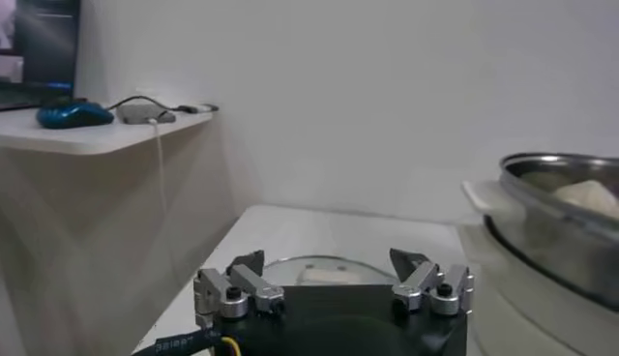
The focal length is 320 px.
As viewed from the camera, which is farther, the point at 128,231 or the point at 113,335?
the point at 113,335

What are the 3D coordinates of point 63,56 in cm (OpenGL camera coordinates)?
(-55.0, 27.4, -69.3)

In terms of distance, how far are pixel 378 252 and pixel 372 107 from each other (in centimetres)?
29.1

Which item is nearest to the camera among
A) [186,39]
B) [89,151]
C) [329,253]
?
[89,151]

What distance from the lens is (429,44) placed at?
23.74 inches

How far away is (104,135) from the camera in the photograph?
1.457ft

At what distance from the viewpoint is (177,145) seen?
0.749 meters

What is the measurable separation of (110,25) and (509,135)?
2.891 ft

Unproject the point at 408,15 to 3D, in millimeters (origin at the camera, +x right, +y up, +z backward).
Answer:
(181, 310, -594)

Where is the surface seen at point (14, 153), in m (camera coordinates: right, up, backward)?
(-0.782, 0.072, -0.824)

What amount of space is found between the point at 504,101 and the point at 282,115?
44.5cm

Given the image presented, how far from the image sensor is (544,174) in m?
0.425

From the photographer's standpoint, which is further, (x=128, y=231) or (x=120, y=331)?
(x=120, y=331)

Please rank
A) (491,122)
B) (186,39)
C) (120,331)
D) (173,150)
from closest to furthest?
(491,122) → (186,39) → (173,150) → (120,331)

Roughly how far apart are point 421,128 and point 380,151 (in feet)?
0.310

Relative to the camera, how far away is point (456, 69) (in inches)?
24.00

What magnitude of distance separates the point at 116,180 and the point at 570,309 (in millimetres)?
901

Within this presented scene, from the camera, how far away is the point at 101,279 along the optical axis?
2.980ft

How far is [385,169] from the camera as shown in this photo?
692 mm

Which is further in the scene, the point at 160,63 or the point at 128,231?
the point at 128,231

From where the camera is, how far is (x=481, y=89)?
2.014 feet

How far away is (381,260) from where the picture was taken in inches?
21.97

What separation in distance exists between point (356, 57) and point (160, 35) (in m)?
0.428
